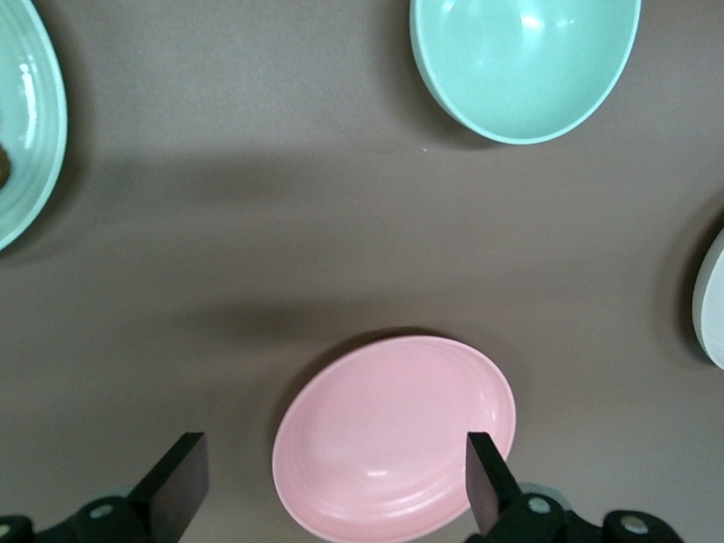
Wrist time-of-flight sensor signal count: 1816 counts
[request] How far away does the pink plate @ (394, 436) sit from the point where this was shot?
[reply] approximately 36.2 centimeters
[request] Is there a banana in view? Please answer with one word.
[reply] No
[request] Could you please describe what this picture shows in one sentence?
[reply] Several glossy pastel and white dishes are spread out on a plain grey surface, with the two dark fingers of a gripper visible at the bottom.
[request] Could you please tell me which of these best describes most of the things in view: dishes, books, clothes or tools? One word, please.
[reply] Dishes
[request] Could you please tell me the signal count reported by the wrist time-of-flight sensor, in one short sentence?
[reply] The sensor reports a signal count of 1816 counts.
